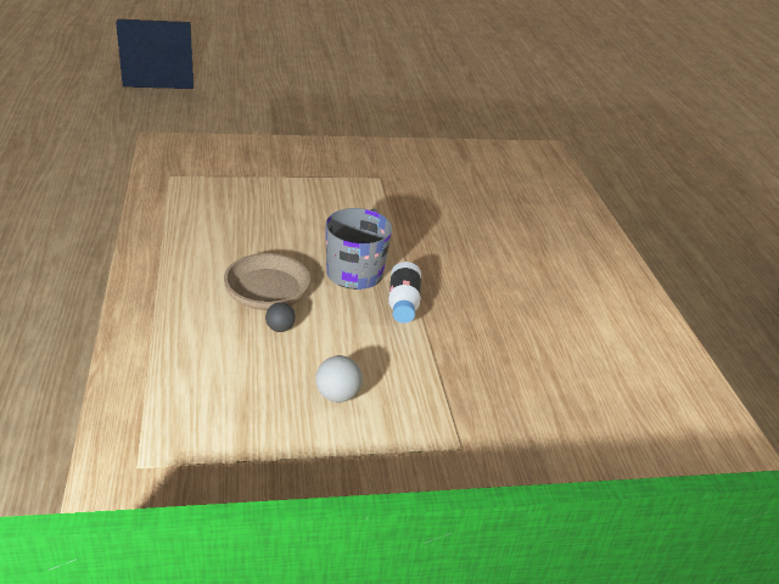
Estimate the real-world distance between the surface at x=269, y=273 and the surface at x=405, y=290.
0.209 metres.
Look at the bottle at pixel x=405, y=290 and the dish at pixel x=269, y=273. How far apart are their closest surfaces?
0.113 metres.
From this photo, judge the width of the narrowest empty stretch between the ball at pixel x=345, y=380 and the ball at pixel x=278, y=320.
0.098 metres.
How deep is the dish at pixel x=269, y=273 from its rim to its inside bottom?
0.018 metres.
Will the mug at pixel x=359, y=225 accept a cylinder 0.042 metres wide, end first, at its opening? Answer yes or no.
Yes.
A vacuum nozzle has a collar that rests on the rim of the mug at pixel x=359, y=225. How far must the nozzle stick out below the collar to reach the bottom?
0.079 metres.
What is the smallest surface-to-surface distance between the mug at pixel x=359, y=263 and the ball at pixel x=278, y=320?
0.109 metres.
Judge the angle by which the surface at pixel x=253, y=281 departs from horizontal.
0°.
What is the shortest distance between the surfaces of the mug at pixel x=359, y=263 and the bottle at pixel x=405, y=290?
0.014 metres.
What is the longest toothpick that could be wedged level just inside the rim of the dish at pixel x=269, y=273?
0.111 metres.
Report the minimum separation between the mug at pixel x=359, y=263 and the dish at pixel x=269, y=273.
0.033 metres.
